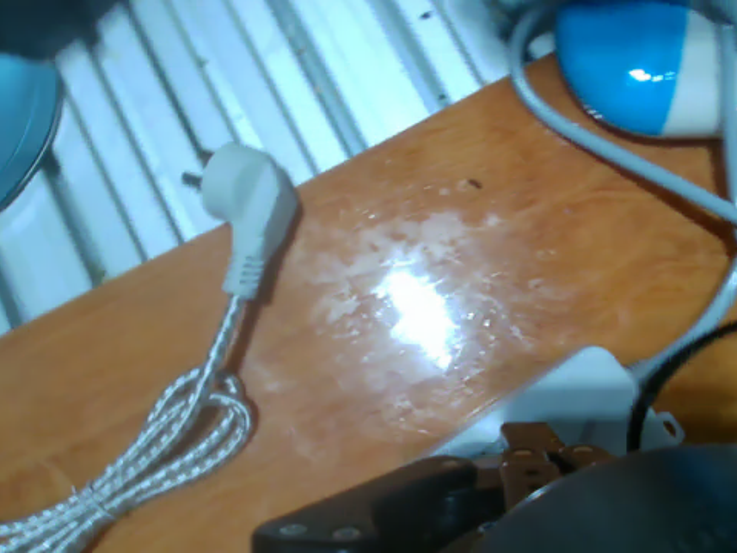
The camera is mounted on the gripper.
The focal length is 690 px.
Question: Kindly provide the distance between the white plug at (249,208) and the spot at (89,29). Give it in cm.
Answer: 14.3 centimeters

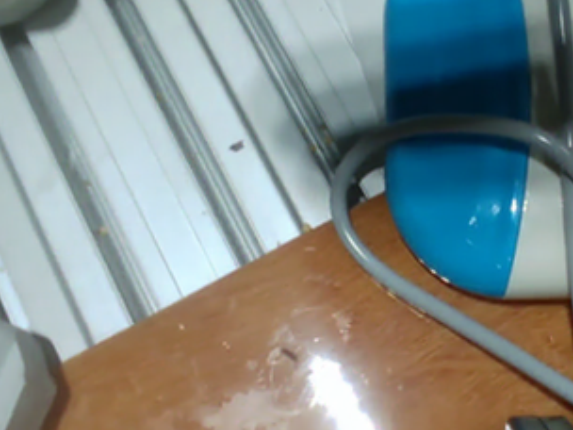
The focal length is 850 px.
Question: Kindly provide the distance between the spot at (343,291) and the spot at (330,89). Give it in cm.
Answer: 8.4 centimeters

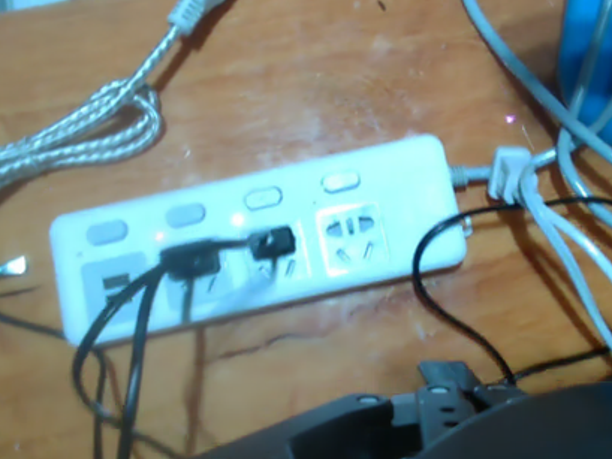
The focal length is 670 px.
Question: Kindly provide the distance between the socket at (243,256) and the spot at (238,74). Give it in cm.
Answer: 11.5 centimeters

